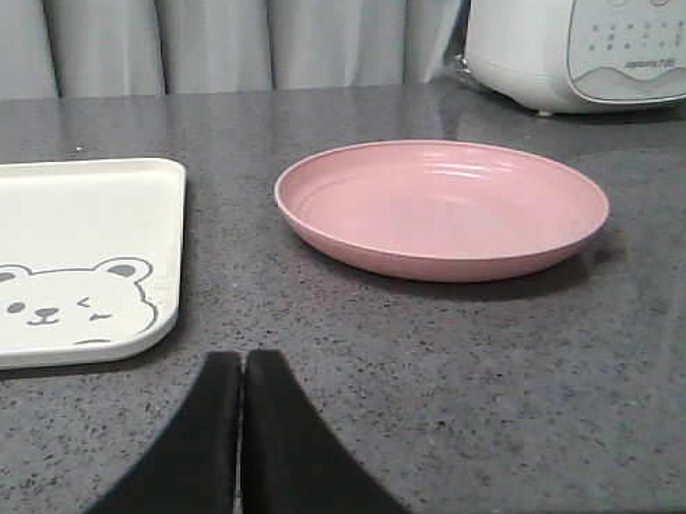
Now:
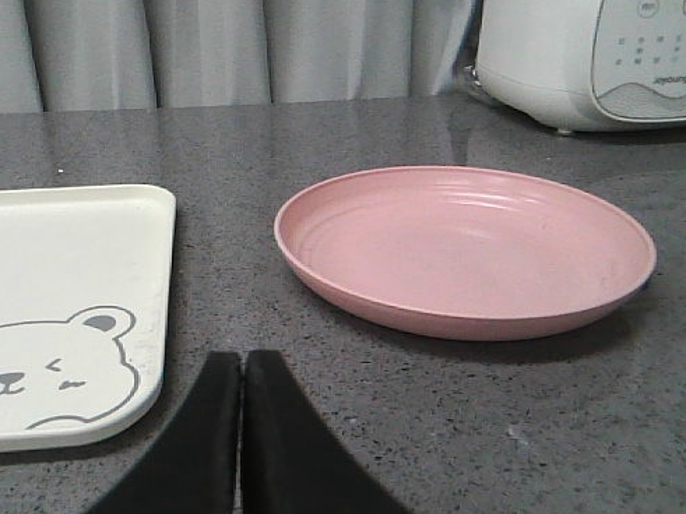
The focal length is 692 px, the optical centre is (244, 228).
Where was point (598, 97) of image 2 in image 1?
[574, 80]
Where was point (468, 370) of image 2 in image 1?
[441, 306]
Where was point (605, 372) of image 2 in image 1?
[559, 306]
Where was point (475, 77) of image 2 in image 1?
[465, 65]
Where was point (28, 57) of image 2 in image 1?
[45, 46]
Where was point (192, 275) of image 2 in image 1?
[201, 234]
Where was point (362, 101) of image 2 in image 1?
[358, 87]
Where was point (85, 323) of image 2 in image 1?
[109, 270]
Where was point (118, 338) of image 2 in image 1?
[138, 282]
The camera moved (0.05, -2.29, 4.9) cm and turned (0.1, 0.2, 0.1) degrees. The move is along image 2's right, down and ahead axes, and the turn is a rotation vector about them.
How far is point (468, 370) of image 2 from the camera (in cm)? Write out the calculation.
Same point in image 1: (441, 306)
Lens distortion: small
Corrected for the turn = (441, 306) rotated by (-0.1, -0.2, -0.1) degrees = (439, 307)
Disparity in y = 307 - 370 = -63 px
Pixels from centre = 307 - 228 = 79 px
Depth = (focal length · move down - pixels from centre · move ahead) / disparity = (692 · (-2.29) - 79 · 4.9) / (-63) = (-1584.68 - 387.1) / (-63) = -1971.78 / (-63) = 31.3 cm
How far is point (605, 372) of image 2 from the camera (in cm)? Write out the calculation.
Same point in image 1: (559, 306)
Lens distortion: small
Corrected for the turn = (559, 306) rotated by (-0.1, -0.2, -0.1) degrees = (556, 307)
Disparity in y = 307 - 372 = -65 px
Pixels from centre = 307 - 228 = 79 px
Depth = (focal length · move down - pixels from centre · move ahead) / disparity = (692 · (-2.29) - 79 · 4.9) / (-65) = (-1584.68 - 387.1) / (-65) = -1971.78 / (-65) = 30.3 cm
